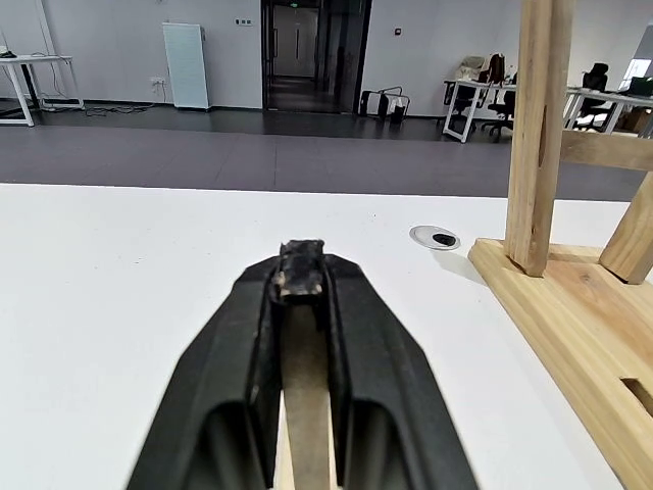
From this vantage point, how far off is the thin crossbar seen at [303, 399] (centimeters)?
About 8.3 centimeters
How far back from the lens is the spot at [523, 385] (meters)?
About 0.206 meters
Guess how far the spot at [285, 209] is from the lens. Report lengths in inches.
About 16.5 inches
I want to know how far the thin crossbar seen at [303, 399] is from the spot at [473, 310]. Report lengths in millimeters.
About 229 millimeters
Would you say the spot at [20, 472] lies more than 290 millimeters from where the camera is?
No
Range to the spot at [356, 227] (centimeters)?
About 39.0 centimeters
